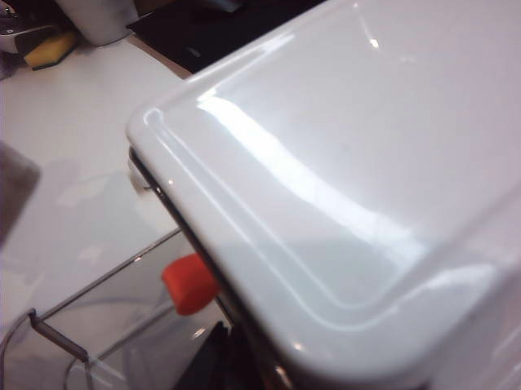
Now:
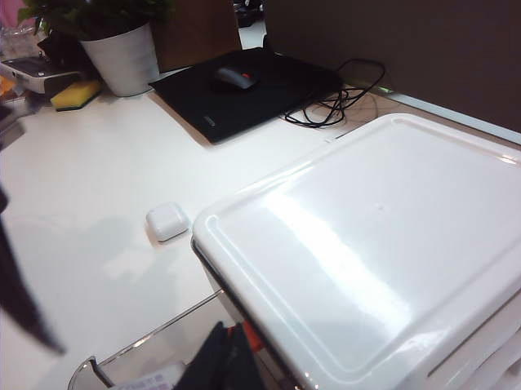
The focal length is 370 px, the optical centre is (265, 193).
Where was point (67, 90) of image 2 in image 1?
[41, 46]
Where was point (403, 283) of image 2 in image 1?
[458, 153]
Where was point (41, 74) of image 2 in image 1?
[10, 31]
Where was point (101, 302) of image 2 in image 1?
[81, 261]
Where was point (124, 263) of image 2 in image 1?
[105, 216]
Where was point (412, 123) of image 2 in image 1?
out of view
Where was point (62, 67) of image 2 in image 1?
[33, 22]
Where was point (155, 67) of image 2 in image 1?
[132, 8]
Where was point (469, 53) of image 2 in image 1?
out of view
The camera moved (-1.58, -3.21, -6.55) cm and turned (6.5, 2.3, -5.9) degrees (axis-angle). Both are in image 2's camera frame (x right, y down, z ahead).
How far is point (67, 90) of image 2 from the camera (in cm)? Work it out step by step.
In image 1: (41, 46)
Lens distortion: small
Corrected for the turn = (41, 46) rotated by (-6.5, -2.3, 5.9) degrees = (44, 68)
Parallax in x = 44 - 67 = -23 px
Pixels from centre = 44 - 265 = -221 px
Depth = (focal length × move right - pixels from centre × move ahead) / parallax = (370 × (-1.58) - (-221) × (-6.55)) / (-23) = (-584.6 - 1447.55) / (-23) = -2032.15 / (-23) = 88.4 cm
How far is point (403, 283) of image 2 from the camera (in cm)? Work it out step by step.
In image 1: (458, 153)
Lens distortion: small
Corrected for the turn = (458, 153) rotated by (-6.5, -2.3, 5.9) degrees = (440, 214)
Parallax in y = 214 - 283 = -69 px
Pixels from centre = 214 - 193 = 21 px
Depth = (focal length × move down - pixels from centre × move ahead) / parallax = (370 × (-3.21) - 21 × (-6.55)) / (-69) = (-1187.7 - (-137.55)) / (-69) = -1050.15 / (-69) = 15.2 cm
